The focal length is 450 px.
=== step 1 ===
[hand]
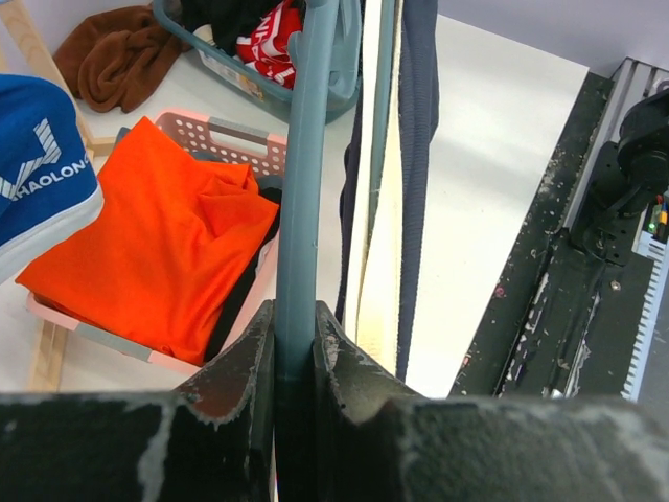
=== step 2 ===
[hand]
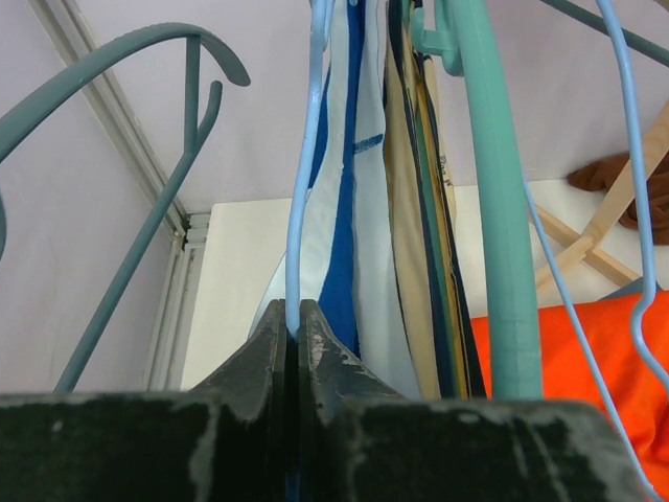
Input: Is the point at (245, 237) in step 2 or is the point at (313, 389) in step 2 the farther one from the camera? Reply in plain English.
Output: The point at (245, 237) in step 2, I'd say.
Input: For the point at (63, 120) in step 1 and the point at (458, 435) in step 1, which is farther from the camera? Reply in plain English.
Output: The point at (63, 120) in step 1 is farther.
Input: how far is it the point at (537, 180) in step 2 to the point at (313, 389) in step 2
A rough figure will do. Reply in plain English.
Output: I get 29 inches.
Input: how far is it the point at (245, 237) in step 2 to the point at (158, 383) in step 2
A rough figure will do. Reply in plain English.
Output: Around 10 inches.
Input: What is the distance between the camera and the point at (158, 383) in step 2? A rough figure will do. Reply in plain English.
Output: About 24 inches.
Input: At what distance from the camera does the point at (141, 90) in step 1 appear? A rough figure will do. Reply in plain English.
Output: Roughly 26 inches.
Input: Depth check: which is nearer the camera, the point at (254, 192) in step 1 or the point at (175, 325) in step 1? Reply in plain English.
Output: The point at (175, 325) in step 1.
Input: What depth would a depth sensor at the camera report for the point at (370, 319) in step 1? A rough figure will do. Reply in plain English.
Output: 7 inches or so.
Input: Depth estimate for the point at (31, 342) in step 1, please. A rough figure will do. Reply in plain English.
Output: 19 inches, roughly.
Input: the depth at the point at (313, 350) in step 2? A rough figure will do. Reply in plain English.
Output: The depth is 4 inches.
